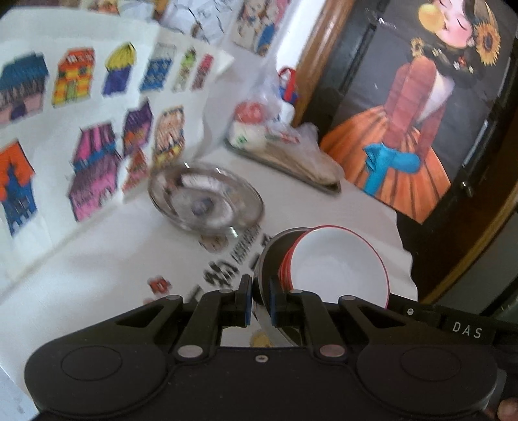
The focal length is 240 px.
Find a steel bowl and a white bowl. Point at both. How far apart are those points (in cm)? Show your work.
Steel bowl: at (202, 198), depth ≈ 35.4 cm
White bowl: at (333, 262), depth ≈ 19.1 cm
Gap across the image ≈ 16.3 cm
Depth gap = 35.4 - 19.1 = 16.3 cm
Total distance = sqrt(gap across the image^2 + depth gap^2) = sqrt(16.3^2 + 16.3^2) = 23.1 cm
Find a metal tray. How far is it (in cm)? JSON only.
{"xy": [333, 189], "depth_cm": 57.0}
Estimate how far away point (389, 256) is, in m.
0.443
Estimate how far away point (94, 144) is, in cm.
19.3
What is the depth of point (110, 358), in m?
0.048
